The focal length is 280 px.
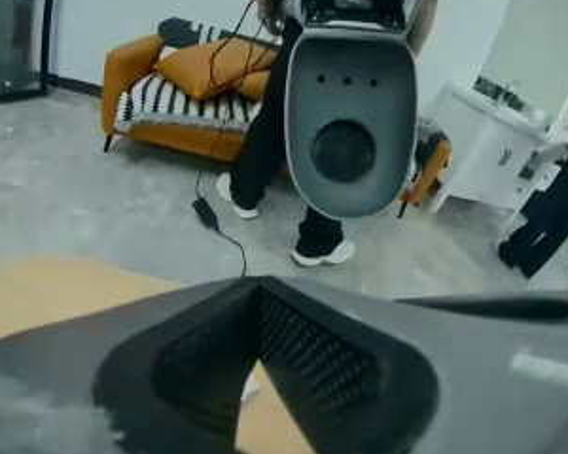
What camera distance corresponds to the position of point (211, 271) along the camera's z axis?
1.01 meters

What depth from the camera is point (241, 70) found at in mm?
1059

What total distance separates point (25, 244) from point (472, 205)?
9.049 feet

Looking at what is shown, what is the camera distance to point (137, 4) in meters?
1.14

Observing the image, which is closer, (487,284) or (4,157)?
(4,157)

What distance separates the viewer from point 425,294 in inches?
50.06

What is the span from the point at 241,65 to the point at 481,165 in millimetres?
1612

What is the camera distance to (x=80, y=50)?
4.150 feet

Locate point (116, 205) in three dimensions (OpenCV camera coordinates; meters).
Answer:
(-0.652, -0.055, 1.017)

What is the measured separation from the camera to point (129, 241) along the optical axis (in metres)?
0.95

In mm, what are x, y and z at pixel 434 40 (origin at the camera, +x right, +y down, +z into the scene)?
(1020, -1122, 1468)

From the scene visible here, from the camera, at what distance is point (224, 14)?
1.26 m

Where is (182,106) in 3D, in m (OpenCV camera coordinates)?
(-0.417, -0.478, 1.040)

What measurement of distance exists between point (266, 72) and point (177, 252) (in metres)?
0.82

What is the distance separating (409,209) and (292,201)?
0.83 m

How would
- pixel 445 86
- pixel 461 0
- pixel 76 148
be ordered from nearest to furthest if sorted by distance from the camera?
pixel 76 148, pixel 461 0, pixel 445 86

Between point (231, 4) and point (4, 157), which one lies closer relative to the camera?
point (4, 157)

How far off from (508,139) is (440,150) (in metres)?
0.69

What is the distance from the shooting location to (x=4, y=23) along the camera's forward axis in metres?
0.82

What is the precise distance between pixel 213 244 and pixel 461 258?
4.446 ft

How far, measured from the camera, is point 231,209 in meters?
1.26

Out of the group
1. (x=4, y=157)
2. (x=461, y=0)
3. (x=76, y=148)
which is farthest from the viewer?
(x=461, y=0)

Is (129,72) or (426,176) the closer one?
(129,72)
